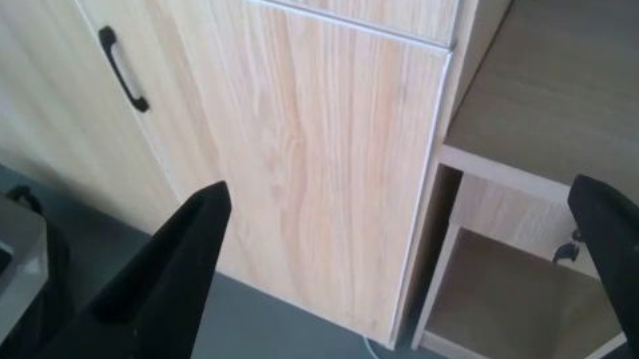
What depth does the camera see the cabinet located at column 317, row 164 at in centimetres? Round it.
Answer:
54 cm
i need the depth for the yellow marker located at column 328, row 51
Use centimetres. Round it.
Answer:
Not in view
